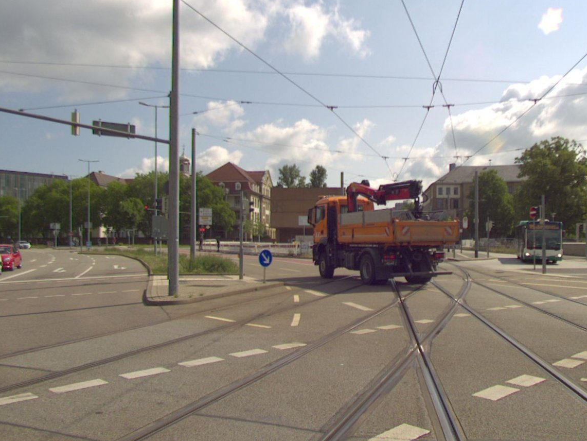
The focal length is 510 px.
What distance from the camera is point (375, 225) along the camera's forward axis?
55.3 feet

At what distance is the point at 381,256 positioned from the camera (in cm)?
1652

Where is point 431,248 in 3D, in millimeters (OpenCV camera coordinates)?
(4548, 883, 16459)

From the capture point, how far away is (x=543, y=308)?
38.0 ft

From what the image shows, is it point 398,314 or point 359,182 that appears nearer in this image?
point 398,314

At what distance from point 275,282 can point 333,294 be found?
6.16 metres

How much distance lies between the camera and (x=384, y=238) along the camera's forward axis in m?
16.4

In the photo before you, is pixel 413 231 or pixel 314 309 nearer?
pixel 314 309

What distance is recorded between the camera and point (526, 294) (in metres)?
14.4

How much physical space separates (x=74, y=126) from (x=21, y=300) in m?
7.34

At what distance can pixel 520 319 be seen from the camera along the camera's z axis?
936 cm

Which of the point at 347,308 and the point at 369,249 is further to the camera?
the point at 369,249

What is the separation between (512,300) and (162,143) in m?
14.2

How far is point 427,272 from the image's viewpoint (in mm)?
17188

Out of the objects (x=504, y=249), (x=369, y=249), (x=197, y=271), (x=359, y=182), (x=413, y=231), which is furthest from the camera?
(x=504, y=249)

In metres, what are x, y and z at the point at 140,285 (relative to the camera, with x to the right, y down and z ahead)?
(-5.38, 2.24, 18.69)

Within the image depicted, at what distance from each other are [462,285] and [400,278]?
287 cm

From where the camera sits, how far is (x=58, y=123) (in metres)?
19.4

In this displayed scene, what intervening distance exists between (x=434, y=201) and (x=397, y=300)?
411cm

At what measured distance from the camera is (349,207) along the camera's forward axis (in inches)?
818

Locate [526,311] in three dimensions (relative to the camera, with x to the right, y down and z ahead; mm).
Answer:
(5006, 1911, 10609)

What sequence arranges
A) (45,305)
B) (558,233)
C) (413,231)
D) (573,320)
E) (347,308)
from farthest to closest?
(558,233), (413,231), (45,305), (347,308), (573,320)

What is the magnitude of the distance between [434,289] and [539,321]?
6973 mm
